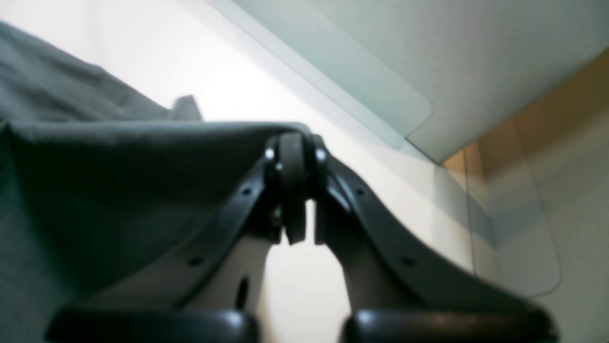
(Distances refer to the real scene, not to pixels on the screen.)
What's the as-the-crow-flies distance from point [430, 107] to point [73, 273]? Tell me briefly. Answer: Straight-line distance, point [430, 107] to point [73, 273]: 56.6 cm.
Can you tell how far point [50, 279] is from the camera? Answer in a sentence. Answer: The distance between the camera and point [50, 279] comes out to 19.7 cm.
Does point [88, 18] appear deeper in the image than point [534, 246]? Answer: No
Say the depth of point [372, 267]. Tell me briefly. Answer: The camera is separated from point [372, 267] by 6.5 cm.
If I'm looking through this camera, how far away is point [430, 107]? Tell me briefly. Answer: The depth of point [430, 107] is 51.0 cm.
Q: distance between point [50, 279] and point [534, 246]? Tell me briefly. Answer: The straight-line distance between point [50, 279] and point [534, 246] is 65.1 cm.
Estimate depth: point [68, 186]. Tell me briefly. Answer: Measured from the camera, point [68, 186] is 20.0 cm away.
